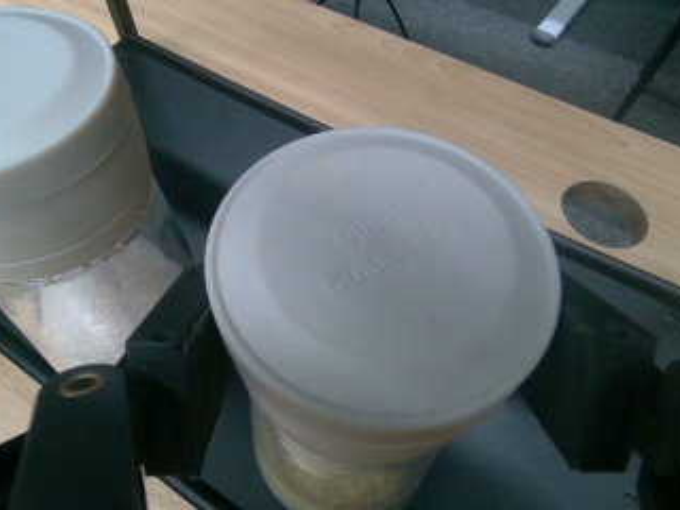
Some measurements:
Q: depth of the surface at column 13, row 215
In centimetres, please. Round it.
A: Maybe 9 centimetres.
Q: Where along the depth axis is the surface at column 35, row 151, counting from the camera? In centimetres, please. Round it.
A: Somewhere near 8 centimetres.
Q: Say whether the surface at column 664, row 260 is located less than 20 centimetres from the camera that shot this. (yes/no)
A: No
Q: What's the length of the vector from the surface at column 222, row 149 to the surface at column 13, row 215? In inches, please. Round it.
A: About 8 inches, straight-line.
